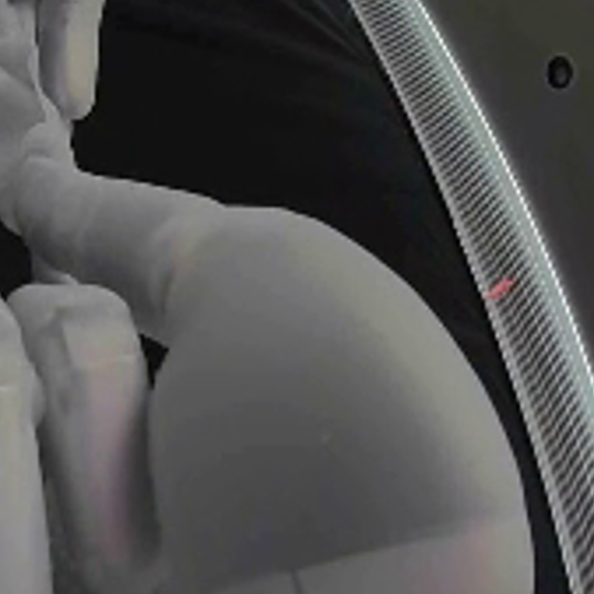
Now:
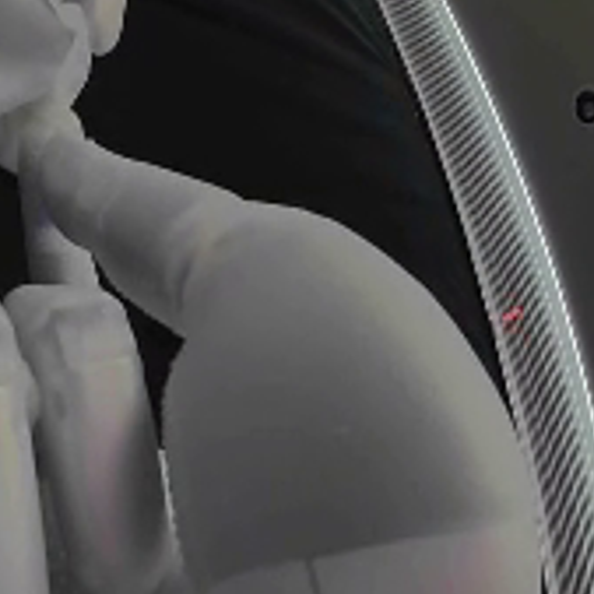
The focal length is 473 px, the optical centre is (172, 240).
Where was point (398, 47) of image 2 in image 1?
[371, 40]
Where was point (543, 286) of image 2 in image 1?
[530, 254]
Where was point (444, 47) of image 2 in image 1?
[415, 34]
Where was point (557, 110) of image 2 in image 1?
[529, 80]
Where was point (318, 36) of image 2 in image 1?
[290, 41]
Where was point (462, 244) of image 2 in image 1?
[447, 222]
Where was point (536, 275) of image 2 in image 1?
[522, 244]
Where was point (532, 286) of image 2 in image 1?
[520, 255]
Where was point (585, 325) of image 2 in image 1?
[574, 285]
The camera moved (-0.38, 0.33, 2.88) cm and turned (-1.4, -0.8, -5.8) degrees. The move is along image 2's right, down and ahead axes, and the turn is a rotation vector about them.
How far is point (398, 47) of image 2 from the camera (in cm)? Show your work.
Match in image 1: (371, 40)
Lens distortion: too large to triangulate
Depth by eye ≈ 136.9 cm
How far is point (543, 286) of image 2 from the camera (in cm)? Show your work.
Match in image 1: (530, 254)
Lens distortion: too large to triangulate
Depth by eye ≈ 100.9 cm
